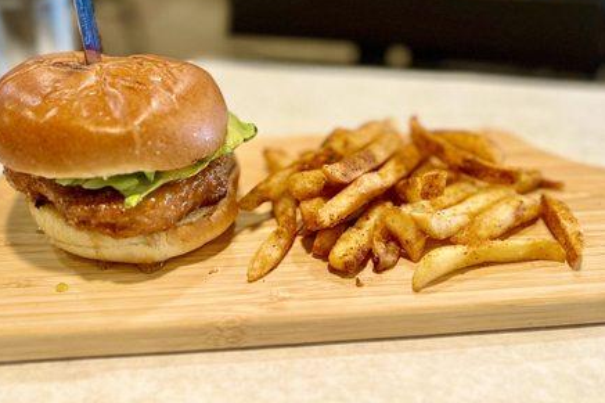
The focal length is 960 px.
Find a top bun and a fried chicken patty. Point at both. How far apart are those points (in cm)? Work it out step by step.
Top bun: pixel (104, 117), depth ≈ 42.8 cm
Fried chicken patty: pixel (112, 202), depth ≈ 43.7 cm
Gap in the image plane ≈ 3.9 cm
Depth gap = 43.7 - 42.8 = 0.9 cm
Distance = √(gap in the image plane² + depth gap²) = √(3.9² + 0.9²) = 4.0 cm
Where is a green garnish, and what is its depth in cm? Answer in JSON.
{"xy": [158, 179], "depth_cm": 44.2}
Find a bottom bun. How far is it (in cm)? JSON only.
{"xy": [147, 243], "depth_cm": 44.2}
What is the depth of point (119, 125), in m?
0.427
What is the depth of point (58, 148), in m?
0.424
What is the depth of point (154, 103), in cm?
43.9
